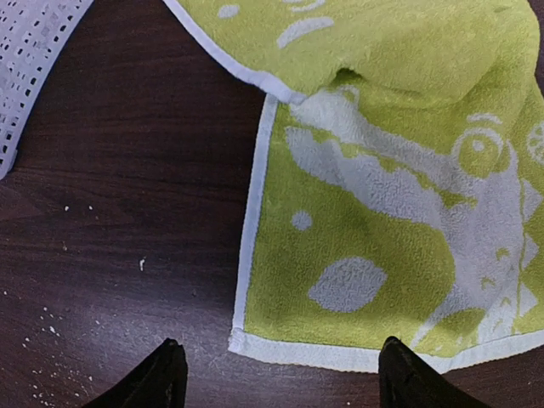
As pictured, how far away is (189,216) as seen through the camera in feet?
0.48

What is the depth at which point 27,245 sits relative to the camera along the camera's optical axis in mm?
153

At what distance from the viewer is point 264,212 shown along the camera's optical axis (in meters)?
0.14

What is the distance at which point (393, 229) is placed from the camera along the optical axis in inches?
5.23

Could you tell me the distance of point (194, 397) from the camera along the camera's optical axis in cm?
14.2

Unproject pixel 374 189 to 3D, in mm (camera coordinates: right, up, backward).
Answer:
(48, 6, -135)

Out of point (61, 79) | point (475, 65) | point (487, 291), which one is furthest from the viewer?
point (61, 79)

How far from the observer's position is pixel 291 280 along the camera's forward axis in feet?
0.47

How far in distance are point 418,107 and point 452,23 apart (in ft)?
0.16

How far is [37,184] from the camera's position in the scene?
0.505 feet

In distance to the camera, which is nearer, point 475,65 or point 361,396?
point 475,65

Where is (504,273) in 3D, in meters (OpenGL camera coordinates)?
(0.139, -0.043, -0.134)

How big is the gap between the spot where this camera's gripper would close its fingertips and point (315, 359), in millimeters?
57

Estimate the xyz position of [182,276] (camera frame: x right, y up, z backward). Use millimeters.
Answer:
(-50, -40, -146)

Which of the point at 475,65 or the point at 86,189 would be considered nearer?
the point at 475,65

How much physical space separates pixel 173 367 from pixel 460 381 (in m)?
0.17

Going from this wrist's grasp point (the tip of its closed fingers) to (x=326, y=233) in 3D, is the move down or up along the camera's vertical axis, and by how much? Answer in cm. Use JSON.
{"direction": "up", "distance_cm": 3.9}

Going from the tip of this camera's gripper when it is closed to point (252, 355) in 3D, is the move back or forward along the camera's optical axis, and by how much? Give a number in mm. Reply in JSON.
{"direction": "forward", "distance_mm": 46}

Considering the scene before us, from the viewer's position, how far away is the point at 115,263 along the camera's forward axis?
148mm

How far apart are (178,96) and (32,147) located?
0.12 meters

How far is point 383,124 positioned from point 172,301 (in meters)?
0.15

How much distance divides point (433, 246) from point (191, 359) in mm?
145

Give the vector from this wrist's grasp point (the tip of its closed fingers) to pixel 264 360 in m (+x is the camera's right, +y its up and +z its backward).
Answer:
(-0.008, -0.030, -0.045)

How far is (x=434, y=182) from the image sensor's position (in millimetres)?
137

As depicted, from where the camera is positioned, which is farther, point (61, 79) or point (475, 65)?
point (61, 79)

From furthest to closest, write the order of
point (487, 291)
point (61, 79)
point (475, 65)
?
point (61, 79) > point (487, 291) > point (475, 65)

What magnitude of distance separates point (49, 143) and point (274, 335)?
0.19 m
